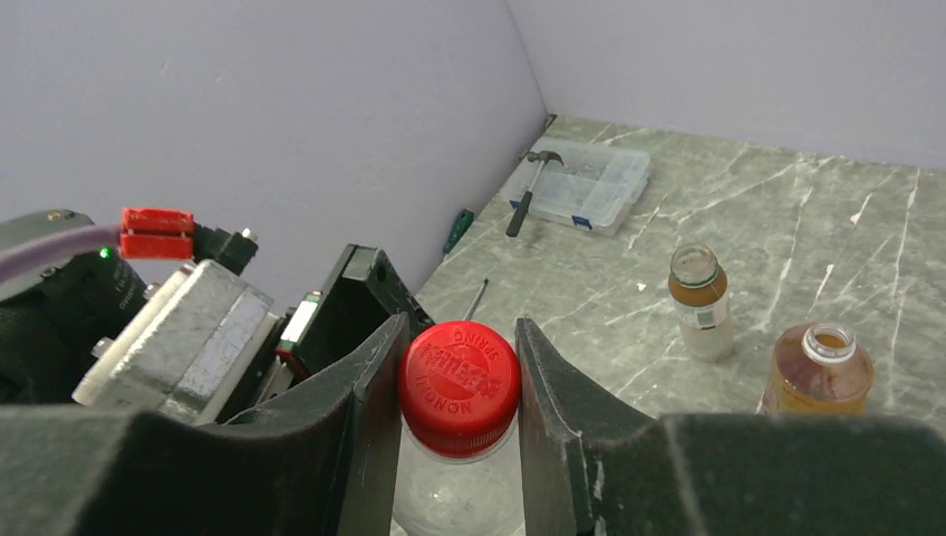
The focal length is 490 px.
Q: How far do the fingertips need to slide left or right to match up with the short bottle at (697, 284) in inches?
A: Maybe 7.9 inches right.
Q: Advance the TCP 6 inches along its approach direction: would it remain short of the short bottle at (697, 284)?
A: yes
